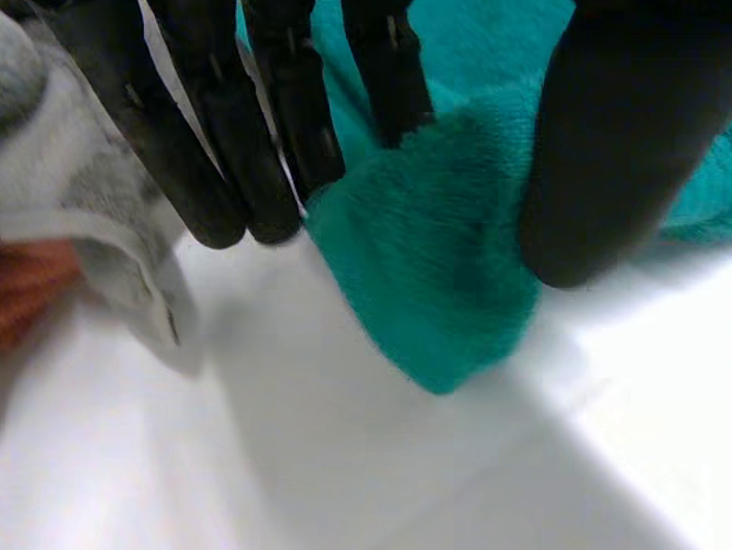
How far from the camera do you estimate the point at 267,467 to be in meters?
0.160

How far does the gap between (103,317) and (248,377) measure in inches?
3.30

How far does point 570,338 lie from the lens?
0.141m

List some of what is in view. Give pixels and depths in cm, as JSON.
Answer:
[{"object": "grey cloth", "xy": [6, 143], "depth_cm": 18.8}]

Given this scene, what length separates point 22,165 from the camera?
0.182 m

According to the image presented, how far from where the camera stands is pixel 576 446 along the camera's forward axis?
128mm

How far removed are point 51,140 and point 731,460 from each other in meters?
0.219

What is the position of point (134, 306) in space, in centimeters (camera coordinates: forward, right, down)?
(18.2, -7.8, 1.1)

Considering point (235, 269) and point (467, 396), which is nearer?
point (467, 396)

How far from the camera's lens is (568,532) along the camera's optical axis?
12.0 centimetres

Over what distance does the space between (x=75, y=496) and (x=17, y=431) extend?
4.4 cm

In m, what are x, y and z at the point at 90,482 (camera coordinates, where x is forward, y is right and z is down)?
(0.183, -0.093, 0.070)

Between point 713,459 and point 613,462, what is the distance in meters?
0.020

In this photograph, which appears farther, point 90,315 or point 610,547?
point 90,315

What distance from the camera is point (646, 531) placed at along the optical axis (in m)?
0.115

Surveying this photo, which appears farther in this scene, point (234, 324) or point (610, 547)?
point (234, 324)

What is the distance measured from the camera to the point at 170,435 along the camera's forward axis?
18.1 cm

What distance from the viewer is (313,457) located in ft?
0.511
